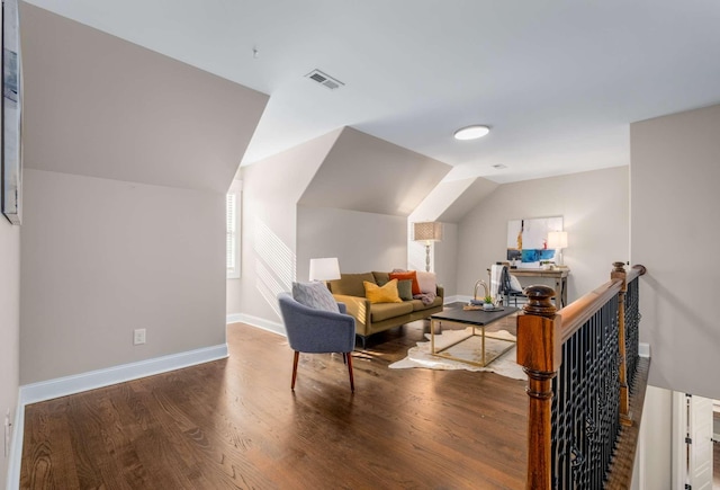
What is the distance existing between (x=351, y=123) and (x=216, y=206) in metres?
1.72

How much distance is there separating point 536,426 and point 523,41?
7.68ft

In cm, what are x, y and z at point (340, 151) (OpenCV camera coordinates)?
(-24, -112, 399)

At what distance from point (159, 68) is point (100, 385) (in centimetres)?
262

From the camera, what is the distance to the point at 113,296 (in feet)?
9.58

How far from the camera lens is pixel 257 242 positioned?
5039 mm

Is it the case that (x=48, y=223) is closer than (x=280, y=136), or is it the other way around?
(x=48, y=223)

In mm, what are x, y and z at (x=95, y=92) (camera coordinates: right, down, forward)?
(-1889, -1083, 2363)

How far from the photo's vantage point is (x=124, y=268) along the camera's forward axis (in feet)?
9.77

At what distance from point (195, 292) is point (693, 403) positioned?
6.24m

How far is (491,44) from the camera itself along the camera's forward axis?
7.35ft

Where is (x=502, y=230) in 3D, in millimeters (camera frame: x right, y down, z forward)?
(2911, -299, 6781)

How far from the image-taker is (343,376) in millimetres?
3059

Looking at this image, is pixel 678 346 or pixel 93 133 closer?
pixel 93 133

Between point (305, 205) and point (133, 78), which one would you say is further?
point (305, 205)

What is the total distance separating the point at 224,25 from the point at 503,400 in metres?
3.27

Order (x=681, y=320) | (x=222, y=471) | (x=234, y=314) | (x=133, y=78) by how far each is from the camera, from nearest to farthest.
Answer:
(x=222, y=471) → (x=133, y=78) → (x=681, y=320) → (x=234, y=314)

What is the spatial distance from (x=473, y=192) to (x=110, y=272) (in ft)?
19.3

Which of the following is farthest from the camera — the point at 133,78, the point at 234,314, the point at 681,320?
the point at 234,314

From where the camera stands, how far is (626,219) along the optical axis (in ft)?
17.9

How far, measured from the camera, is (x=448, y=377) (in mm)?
3031

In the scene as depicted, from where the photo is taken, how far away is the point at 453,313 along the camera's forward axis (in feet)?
12.4

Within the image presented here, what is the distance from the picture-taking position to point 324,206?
15.6ft
